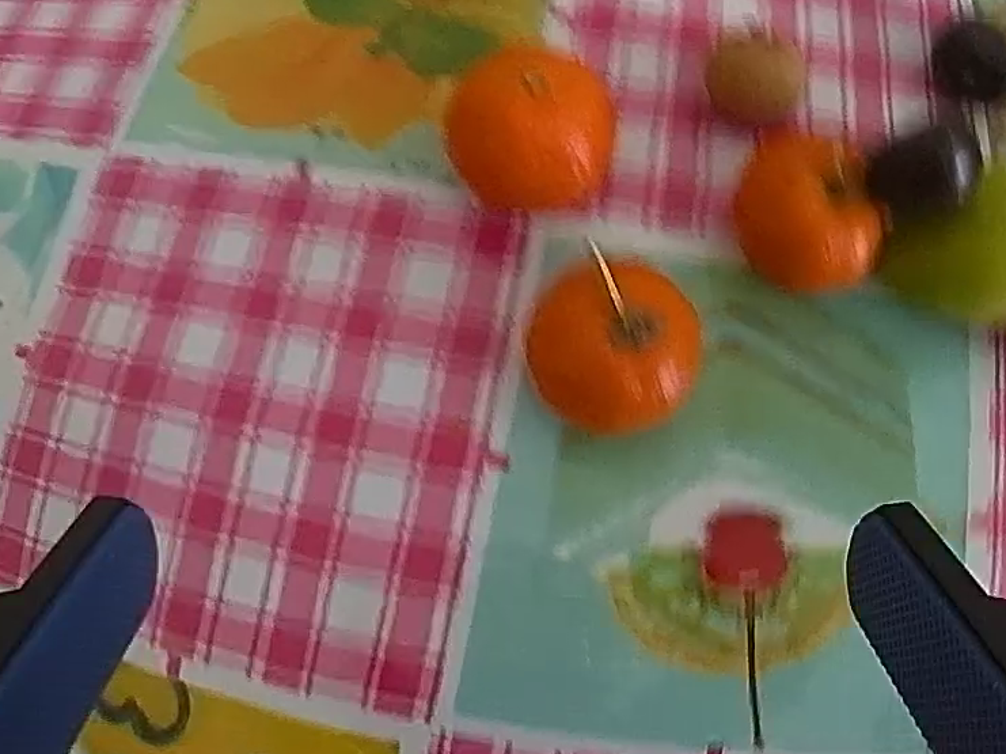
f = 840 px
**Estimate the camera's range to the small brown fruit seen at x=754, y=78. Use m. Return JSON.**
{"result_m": 0.198}

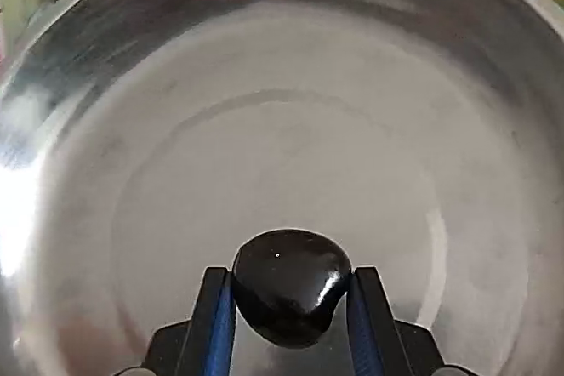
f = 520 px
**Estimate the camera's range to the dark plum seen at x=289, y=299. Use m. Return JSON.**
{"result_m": 0.111}

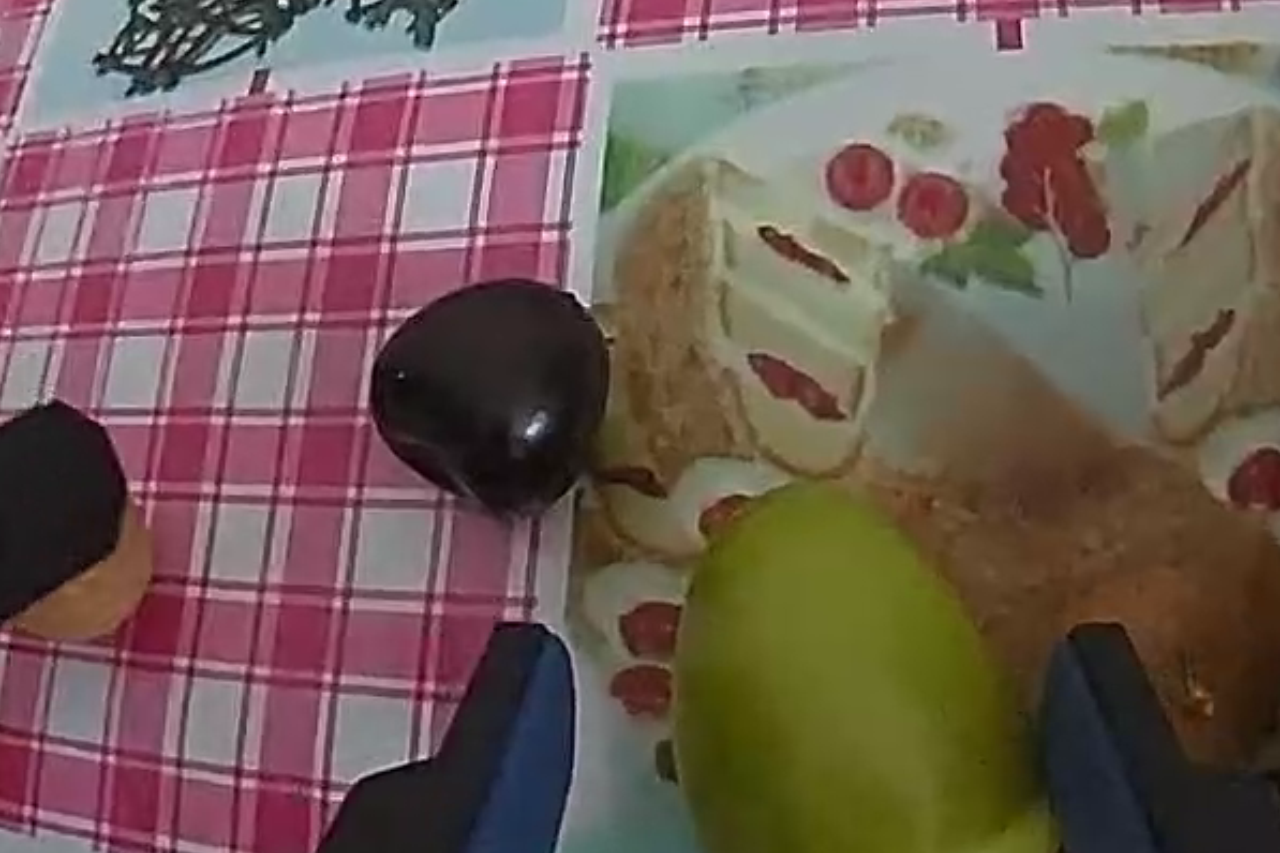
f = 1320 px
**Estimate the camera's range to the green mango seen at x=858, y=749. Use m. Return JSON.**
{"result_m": 0.118}

